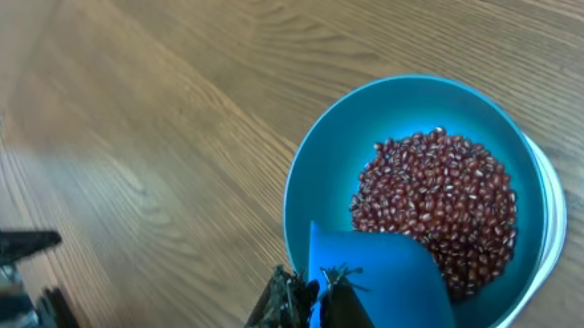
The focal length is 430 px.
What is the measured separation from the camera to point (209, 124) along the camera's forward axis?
0.517 m

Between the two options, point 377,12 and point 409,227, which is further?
point 377,12

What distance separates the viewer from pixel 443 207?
292 millimetres

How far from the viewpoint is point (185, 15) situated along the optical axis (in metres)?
0.583

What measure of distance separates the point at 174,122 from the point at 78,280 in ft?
0.866

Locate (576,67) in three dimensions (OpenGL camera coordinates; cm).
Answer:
(21.2, 7.2, -30.0)

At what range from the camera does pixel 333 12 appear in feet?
1.440

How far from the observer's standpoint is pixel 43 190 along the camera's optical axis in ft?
2.378

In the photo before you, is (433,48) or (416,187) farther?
(433,48)

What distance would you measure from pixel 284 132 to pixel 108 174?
30.8 cm

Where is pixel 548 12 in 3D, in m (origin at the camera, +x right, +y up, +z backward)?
(0.202, 0.119, -0.317)

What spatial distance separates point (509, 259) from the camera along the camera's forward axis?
26.8cm

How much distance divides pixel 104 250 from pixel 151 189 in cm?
11.7

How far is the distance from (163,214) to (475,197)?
14.94 inches

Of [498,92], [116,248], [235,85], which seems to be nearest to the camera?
[498,92]

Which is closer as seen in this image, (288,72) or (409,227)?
(409,227)

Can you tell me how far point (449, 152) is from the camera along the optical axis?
0.984 ft

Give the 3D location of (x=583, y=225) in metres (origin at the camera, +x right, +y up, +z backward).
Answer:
(0.201, -0.042, -0.284)

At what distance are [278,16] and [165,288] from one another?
339 millimetres

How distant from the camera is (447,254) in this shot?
11.24 inches

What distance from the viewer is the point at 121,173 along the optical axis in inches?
23.79

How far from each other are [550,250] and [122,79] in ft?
1.920

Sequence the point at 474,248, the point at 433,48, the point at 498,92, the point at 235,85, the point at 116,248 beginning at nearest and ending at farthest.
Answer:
the point at 474,248 → the point at 498,92 → the point at 433,48 → the point at 235,85 → the point at 116,248
